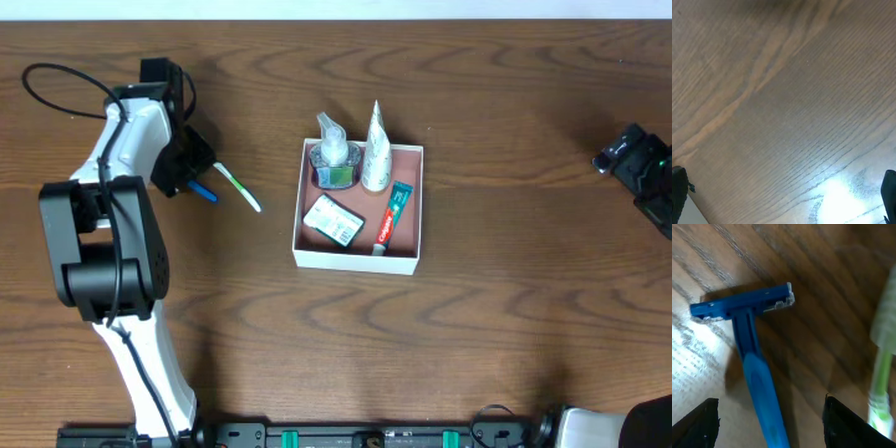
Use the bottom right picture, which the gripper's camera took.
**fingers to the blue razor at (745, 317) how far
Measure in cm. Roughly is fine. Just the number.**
4

